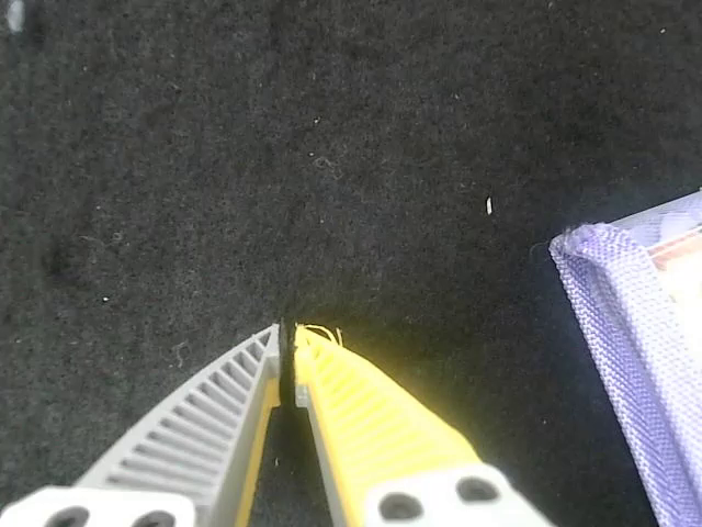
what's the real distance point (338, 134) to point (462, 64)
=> 0.05 m
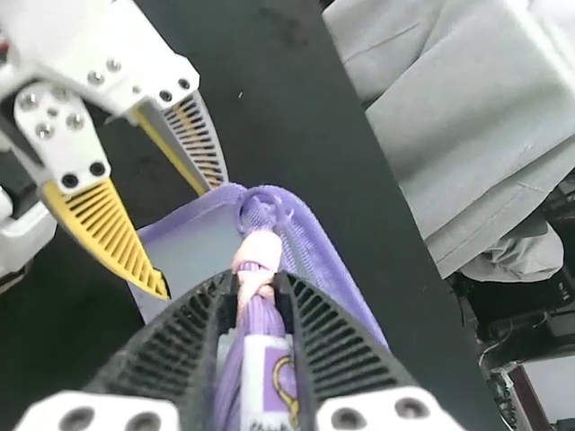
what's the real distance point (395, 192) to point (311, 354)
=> 0.51 m
